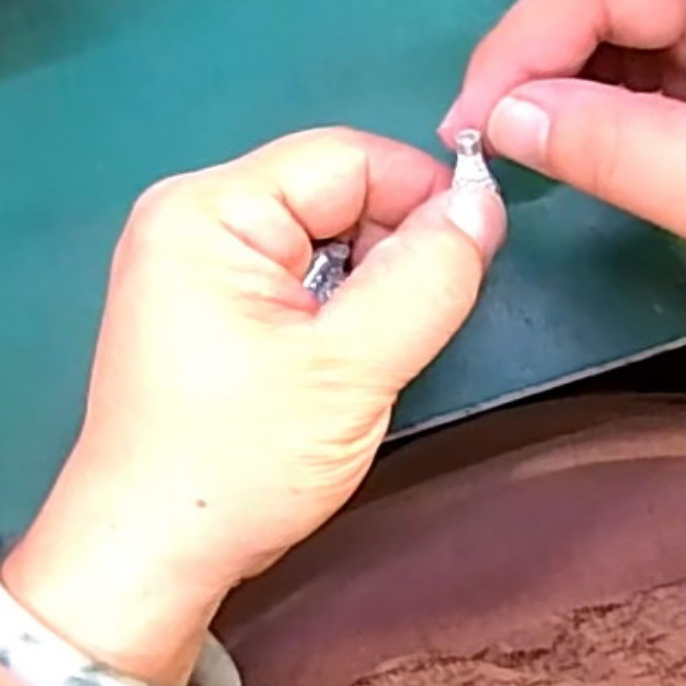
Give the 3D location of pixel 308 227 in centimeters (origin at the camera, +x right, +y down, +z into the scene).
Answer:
(-0.7, -2.3, 20.4)

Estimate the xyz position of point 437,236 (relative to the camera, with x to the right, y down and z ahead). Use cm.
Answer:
(1.8, -2.0, 19.3)

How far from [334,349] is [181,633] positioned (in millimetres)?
66

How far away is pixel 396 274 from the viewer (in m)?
0.19

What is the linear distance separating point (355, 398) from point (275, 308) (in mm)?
23

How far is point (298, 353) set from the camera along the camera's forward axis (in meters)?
0.19

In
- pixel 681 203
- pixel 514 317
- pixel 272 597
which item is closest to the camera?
pixel 681 203

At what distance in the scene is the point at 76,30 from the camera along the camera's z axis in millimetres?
271

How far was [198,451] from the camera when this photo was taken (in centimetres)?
18.7

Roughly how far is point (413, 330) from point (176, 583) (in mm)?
66

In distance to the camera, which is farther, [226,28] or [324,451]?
[226,28]

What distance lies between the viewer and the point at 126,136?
0.878 ft

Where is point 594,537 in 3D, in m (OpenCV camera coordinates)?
(0.066, 0.051, 0.259)

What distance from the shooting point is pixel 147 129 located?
26.7 centimetres

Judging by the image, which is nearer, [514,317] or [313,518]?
[313,518]

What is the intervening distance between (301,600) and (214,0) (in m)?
0.17

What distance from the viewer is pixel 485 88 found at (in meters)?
0.20

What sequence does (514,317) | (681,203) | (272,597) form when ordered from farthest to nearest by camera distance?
(272,597) → (514,317) → (681,203)

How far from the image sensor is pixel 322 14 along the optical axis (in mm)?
268

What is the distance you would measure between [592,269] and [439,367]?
4.7 cm

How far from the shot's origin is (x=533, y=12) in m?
0.20

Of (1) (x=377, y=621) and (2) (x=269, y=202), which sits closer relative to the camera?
(2) (x=269, y=202)

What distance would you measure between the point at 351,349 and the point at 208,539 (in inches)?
1.75
